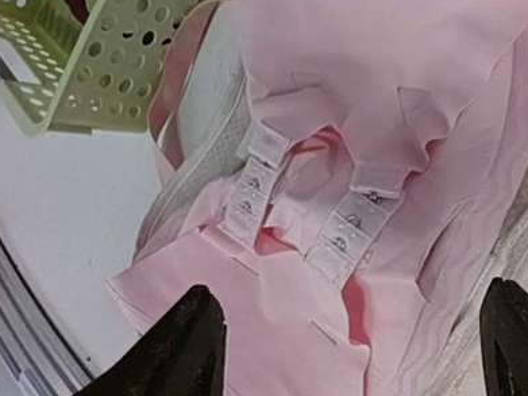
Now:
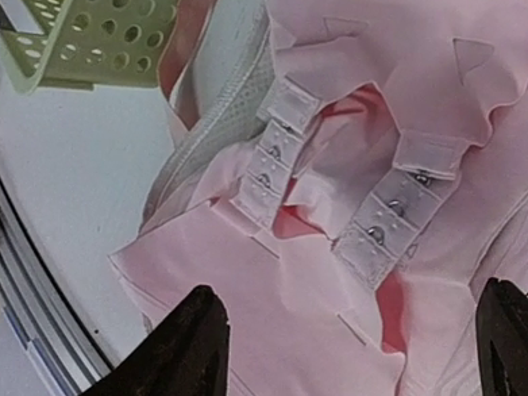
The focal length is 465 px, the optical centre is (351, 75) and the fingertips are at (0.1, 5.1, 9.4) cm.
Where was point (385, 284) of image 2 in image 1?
[348, 285]
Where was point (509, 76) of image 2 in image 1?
[441, 115]
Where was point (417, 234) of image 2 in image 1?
[371, 241]
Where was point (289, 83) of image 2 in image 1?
[265, 126]
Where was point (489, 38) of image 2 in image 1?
[425, 85]
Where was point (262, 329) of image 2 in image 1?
[247, 339]
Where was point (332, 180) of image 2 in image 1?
[302, 202]
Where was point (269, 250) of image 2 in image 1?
[250, 269]
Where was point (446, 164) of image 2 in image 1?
[391, 185]
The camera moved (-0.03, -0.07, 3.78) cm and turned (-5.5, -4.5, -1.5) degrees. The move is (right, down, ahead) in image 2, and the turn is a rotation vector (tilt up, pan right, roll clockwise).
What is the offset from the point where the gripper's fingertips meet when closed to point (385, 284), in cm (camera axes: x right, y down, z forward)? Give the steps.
Same point in image 1: (348, 285)
Lens distortion: significant, but it mostly cancels in the depth
Without the rotation = (348, 285) rotated by (5.5, 4.5, 1.5) degrees = (379, 234)
Disparity in y = 234 - 284 = -50 px
Pixels from centre = 234 - 75 = 159 px
Depth = (focal length × move down - pixels from centre × move ahead) / disparity = (465 × (-0.07) - 159 × 3.78) / (-50) = (-32.55 - 601.02) / (-50) = -633.57 / (-50) = 12.7 cm
Right of the camera ≈ 1.0 cm
Down from the camera ≈ 6.1 cm
From the fingertips = (right, down, depth) - fingertips = (1.0, 6.1, 12.7) - (0.1, 5.1, 9.4) = (0.9, 1.0, 3.3) cm
Between the fingers? no
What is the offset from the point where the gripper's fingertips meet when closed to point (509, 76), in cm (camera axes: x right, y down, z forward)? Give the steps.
Same point in image 1: (441, 115)
Lens distortion: too large to triangulate
Depth by eye ≈ 13.8 cm
Right of the camera ≈ 4.9 cm
Down from the camera ≈ 0.0 cm
From the fingertips = (right, down, depth) - fingertips = (4.9, 0.0, 13.8) - (0.1, 5.1, 9.4) = (4.8, -5.1, 4.4) cm
Between the fingers? no
